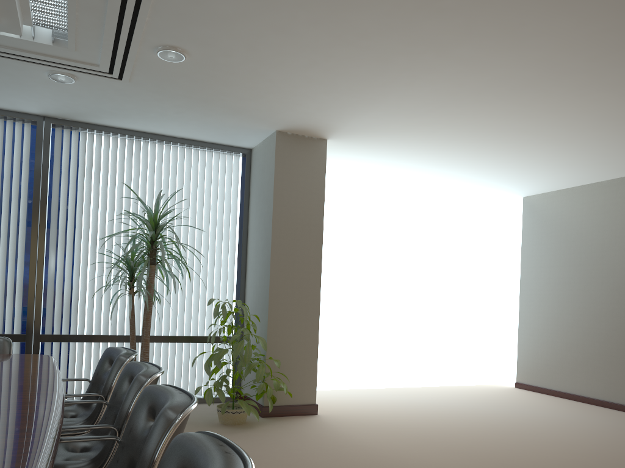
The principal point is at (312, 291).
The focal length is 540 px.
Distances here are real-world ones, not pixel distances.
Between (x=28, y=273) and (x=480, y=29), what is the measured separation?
485 centimetres

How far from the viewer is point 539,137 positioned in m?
5.56

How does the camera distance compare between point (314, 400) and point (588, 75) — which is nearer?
point (588, 75)

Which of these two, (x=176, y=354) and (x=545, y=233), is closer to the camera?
(x=176, y=354)

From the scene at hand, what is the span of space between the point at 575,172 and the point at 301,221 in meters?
3.76

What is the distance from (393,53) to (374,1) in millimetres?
693

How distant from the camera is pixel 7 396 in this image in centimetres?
252

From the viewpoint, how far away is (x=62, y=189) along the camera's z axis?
5.74 m

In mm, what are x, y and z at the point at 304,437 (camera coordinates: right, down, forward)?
(-75, 1339, 4926)

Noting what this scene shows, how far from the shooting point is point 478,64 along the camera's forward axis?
156 inches

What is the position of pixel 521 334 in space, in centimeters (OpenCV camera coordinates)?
(330, 69, 849)

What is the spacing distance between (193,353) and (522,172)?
4.77 meters

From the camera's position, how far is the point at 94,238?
19.2ft

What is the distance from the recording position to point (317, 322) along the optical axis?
5.91 m

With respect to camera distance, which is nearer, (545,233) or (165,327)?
(165,327)

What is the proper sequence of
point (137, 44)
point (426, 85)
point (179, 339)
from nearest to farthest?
point (137, 44)
point (426, 85)
point (179, 339)

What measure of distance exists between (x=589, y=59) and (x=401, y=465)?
3271mm

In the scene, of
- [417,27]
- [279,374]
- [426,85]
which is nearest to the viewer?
[417,27]

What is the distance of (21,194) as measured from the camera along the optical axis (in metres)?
5.59

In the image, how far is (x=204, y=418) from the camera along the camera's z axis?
5508 mm

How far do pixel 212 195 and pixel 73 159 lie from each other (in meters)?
1.53

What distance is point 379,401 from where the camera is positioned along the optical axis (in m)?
6.87

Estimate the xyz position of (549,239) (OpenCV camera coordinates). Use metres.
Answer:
(3.56, -0.78, 8.08)
